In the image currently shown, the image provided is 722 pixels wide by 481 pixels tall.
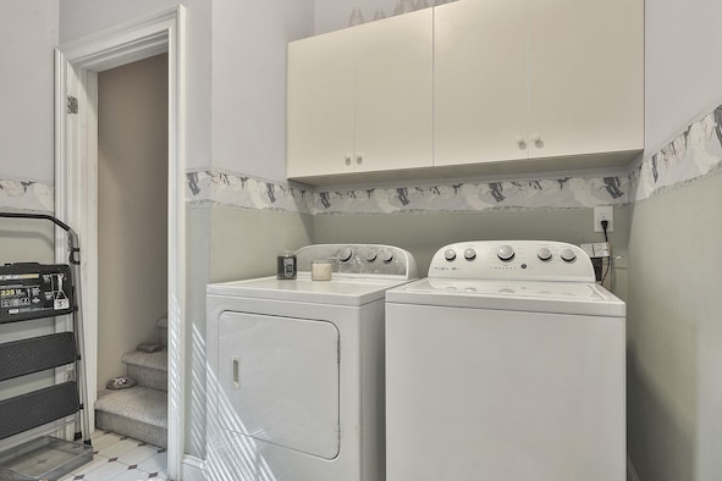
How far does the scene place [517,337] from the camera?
43.0 inches

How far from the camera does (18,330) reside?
1918mm

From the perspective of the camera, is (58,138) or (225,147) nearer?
(225,147)

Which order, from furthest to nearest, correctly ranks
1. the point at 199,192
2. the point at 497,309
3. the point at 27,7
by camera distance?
1. the point at 27,7
2. the point at 199,192
3. the point at 497,309

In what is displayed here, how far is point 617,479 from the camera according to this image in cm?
98

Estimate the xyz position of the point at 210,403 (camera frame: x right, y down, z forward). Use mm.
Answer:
(-634, 690, 1605)

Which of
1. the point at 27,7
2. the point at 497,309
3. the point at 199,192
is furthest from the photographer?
the point at 27,7

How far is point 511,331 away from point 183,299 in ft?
4.53

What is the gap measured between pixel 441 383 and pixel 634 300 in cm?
104

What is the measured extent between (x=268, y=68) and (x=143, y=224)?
1.65m

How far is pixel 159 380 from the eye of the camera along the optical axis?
2.47m

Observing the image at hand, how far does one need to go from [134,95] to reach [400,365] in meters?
2.78

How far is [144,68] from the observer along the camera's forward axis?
2.85 metres

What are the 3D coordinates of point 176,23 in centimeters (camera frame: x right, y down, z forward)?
(-83, -98, 174)

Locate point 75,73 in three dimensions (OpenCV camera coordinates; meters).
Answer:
(-1.57, -0.92, 2.13)

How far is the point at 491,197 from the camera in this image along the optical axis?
77.3 inches

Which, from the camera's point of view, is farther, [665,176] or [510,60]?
[510,60]

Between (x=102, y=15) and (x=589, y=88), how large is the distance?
7.71 feet

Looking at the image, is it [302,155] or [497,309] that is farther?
[302,155]

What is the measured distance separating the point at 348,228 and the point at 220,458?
1.33 m

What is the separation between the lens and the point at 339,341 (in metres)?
1.32

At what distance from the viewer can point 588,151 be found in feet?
4.92

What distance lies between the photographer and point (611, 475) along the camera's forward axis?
3.24ft
